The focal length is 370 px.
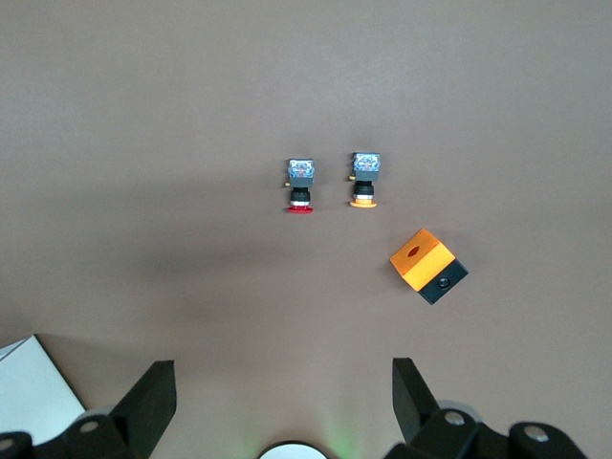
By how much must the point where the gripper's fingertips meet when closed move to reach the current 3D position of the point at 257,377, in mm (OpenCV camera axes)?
(-77, 194, 477)

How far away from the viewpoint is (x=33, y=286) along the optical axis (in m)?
0.578

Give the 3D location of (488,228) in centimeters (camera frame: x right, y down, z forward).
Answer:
(28.2, -0.5, 57.8)

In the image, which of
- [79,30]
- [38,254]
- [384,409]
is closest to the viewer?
[79,30]

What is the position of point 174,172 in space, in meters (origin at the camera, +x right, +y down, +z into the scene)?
(-0.195, -0.085, 0.538)

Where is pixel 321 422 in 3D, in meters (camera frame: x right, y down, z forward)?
(0.025, 0.349, 0.672)

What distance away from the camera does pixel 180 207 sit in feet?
1.812

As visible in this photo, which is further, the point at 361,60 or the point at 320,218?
the point at 320,218

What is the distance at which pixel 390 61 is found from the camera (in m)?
0.505

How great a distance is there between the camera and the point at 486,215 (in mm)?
572

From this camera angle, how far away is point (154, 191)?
545 mm

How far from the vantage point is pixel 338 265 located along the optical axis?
58.6 cm

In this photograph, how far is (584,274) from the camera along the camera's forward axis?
1.988 feet

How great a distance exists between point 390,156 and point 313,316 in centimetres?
28.4

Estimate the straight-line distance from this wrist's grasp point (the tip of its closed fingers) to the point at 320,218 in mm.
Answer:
409

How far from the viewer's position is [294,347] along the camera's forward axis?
2.055 ft

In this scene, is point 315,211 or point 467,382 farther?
point 467,382

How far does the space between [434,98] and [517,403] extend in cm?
56.7

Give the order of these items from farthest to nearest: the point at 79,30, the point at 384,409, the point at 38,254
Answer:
the point at 384,409
the point at 38,254
the point at 79,30

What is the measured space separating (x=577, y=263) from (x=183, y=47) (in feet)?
2.250

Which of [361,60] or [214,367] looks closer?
[361,60]

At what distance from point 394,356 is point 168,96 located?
0.544m

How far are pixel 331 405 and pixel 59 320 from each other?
0.481 metres

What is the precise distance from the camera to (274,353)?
0.628m

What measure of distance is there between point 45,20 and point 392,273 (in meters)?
0.598

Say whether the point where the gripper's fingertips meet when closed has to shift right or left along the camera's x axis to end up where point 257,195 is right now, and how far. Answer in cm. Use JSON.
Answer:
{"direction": "left", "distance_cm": 6.4}

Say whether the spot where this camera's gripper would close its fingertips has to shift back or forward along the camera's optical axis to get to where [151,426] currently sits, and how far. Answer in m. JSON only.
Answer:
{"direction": "back", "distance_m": 0.036}
